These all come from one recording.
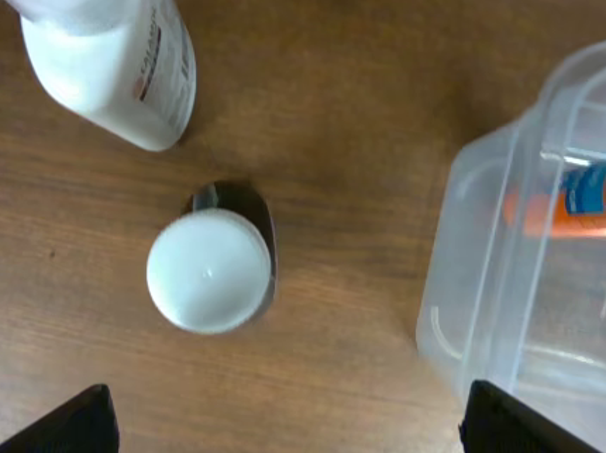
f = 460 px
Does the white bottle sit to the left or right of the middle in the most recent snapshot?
left
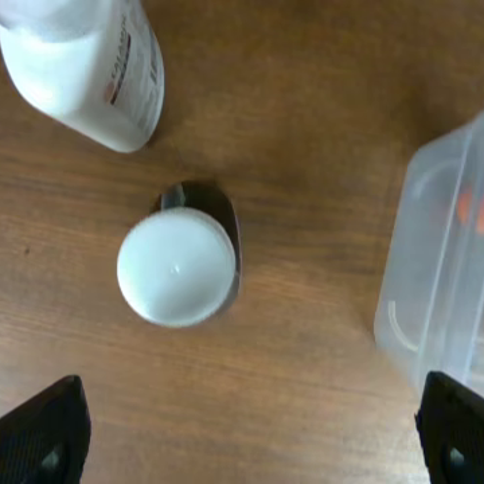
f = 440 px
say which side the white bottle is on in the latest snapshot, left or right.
left
